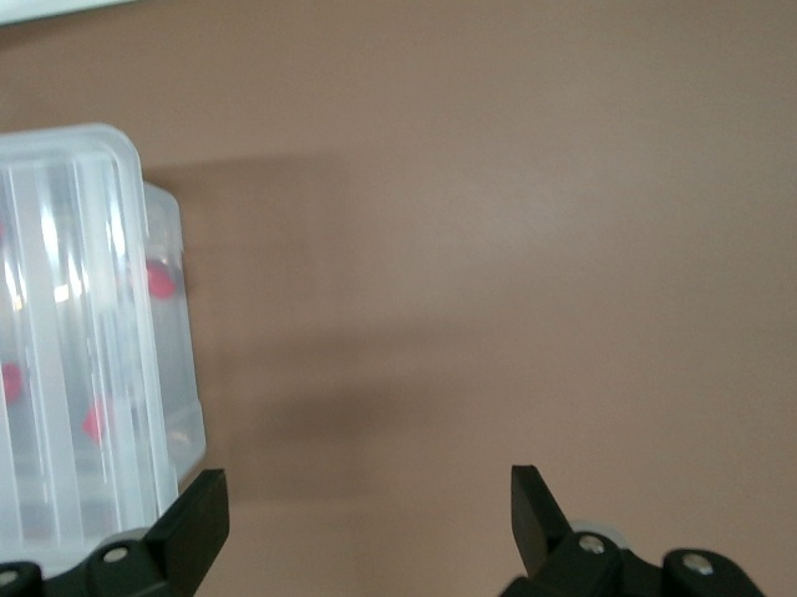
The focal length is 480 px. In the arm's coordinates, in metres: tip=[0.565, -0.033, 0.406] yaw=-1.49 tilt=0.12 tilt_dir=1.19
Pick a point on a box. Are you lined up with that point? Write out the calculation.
Box: pixel (103, 432)
Where the gripper would land: (427, 330)
Offset right in the image ≈ -0.288 m
Offset up in the image ≈ -0.072 m
Image right, in the arm's axes = (cos(yaw), sin(yaw)) = (cos(-1.49), sin(-1.49)) = (0.081, -0.997)
Image up, in the arm's axes = (-sin(yaw), cos(yaw)) = (0.997, 0.081)
Move = offset right · image right + offset up · image up = -0.288 · (0.081, -0.997) + (-0.072) · (0.997, 0.081) = (-0.095, 0.281) m
New position = tip + move = (0.565, -0.033) + (-0.095, 0.281) = (0.470, 0.248) m
Length of the move = √((-0.095)² + 0.281²) = 0.297 m
Lined up (within 0.02 m)? 0.297 ≥ 0.02, so no
